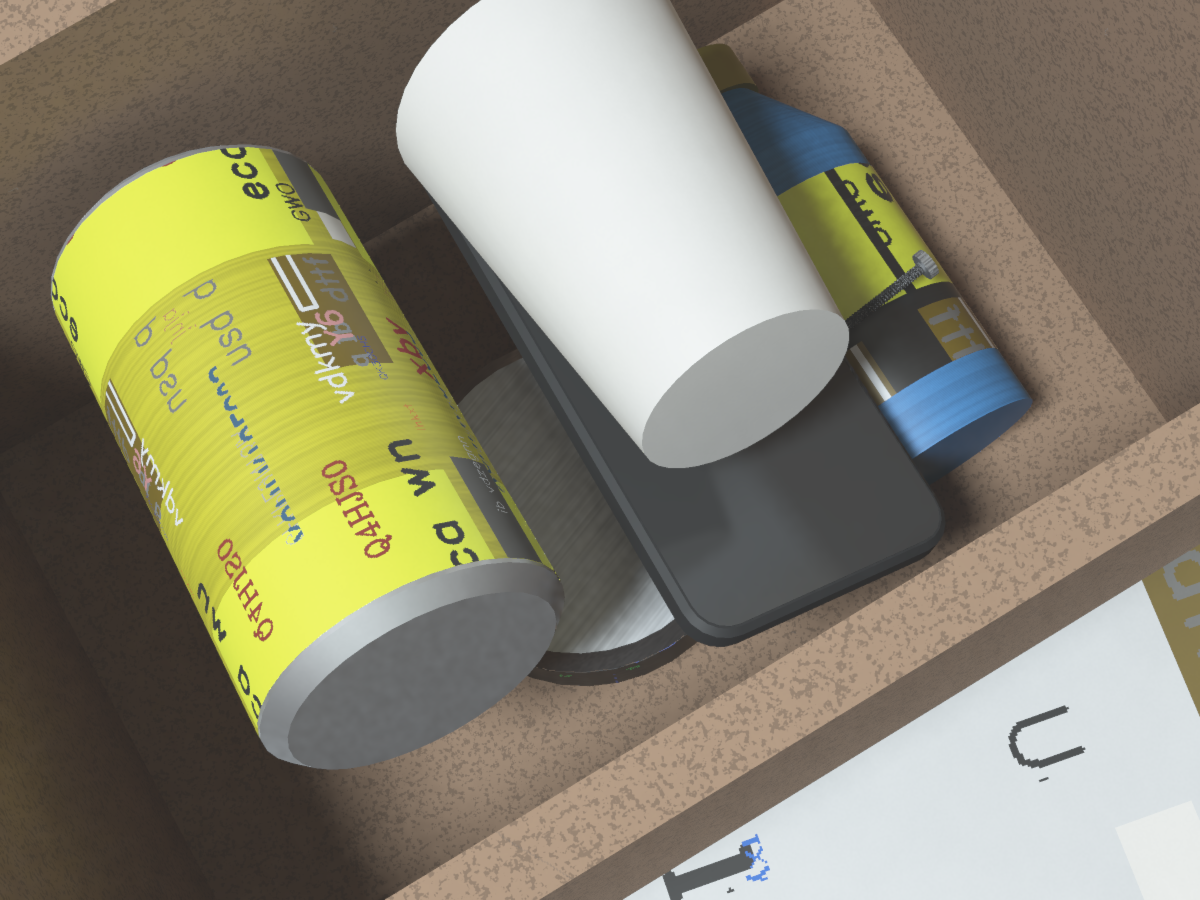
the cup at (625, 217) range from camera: 15.2 in
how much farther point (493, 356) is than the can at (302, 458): 6.2 in
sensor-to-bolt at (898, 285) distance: 18.5 in
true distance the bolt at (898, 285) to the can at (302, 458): 6.4 in
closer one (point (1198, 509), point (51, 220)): Point (1198, 509)
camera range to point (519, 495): 19.1 in
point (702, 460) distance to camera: 16.2 in
